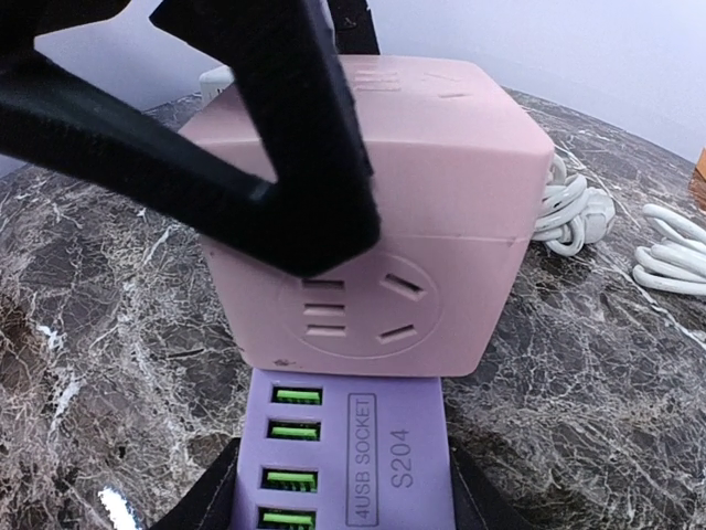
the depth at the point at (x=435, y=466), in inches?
The point at (x=435, y=466) sits about 3.0 inches away.
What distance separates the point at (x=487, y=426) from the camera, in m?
It's roughly 0.127 meters from the lens.
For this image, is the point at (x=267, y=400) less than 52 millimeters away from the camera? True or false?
False.
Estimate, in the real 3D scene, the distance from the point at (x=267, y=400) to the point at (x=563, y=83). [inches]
Looks like 23.1 inches.
